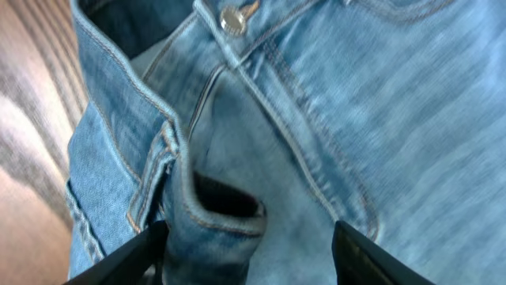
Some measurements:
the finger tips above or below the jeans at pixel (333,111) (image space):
Below.
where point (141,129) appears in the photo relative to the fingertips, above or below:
Above.
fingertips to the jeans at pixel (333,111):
Right: 0.054 m, up: 0.016 m, forward: 0.094 m.
